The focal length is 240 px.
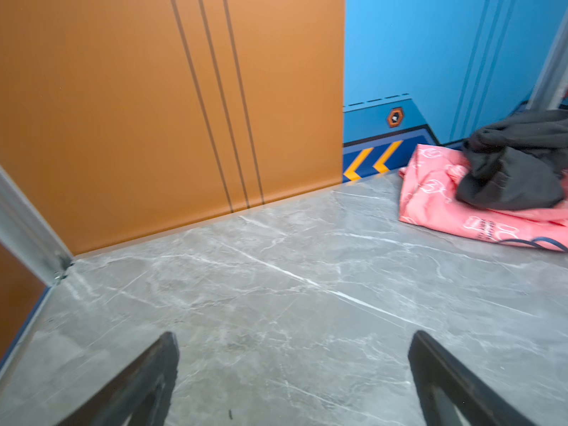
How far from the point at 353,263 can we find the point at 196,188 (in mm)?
337

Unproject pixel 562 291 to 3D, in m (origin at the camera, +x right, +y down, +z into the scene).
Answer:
(0.357, 0.094, 0.288)

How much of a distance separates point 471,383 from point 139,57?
485 millimetres

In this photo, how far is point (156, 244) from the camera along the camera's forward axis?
0.465 meters

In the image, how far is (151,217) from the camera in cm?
50.5

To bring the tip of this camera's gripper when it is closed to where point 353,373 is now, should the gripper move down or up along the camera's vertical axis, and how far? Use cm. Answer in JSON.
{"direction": "down", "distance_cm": 11.2}

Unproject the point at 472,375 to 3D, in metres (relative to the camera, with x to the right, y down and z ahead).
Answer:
(0.056, 0.045, 0.069)

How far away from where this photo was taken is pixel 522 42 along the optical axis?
0.526 metres

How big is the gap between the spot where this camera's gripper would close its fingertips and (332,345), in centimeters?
21.6

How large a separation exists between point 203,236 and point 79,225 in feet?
0.771

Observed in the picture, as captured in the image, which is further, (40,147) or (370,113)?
(370,113)

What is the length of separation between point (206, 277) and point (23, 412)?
220 mm

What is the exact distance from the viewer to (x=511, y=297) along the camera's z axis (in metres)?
0.292

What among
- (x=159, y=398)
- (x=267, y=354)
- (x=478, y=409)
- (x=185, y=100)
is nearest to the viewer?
(x=478, y=409)

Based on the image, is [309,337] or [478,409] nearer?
[478,409]

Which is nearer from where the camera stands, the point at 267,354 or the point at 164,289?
the point at 267,354

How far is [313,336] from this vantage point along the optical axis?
29.1cm

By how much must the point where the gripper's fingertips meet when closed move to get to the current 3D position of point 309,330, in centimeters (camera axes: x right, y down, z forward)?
(2.7, 8.7, 20.3)

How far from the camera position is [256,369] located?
0.274 metres

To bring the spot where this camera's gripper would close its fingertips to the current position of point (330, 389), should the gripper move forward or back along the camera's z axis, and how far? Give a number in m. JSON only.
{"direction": "forward", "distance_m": 0.154}

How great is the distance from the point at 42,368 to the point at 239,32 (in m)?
0.507

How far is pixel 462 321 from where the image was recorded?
280mm

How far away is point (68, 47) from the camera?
0.344 meters

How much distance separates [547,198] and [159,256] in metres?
0.603

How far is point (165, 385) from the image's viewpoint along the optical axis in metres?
0.086

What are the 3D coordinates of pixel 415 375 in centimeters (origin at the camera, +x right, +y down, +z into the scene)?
(5.2, 5.9, 9.2)

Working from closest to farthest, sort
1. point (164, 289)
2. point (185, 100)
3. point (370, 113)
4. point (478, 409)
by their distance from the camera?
point (478, 409) < point (164, 289) < point (185, 100) < point (370, 113)
